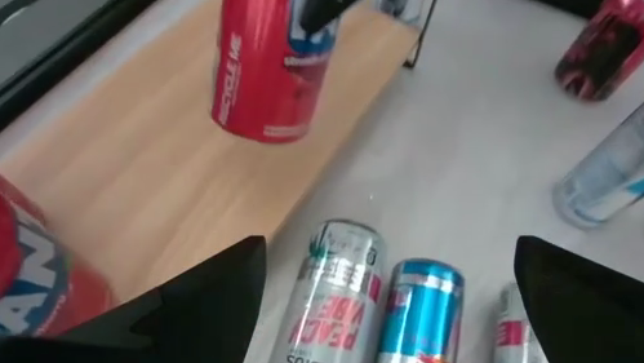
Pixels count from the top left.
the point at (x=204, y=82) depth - 36 cm
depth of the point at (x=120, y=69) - 36 cm
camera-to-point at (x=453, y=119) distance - 42 cm
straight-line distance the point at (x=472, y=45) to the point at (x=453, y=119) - 12 cm
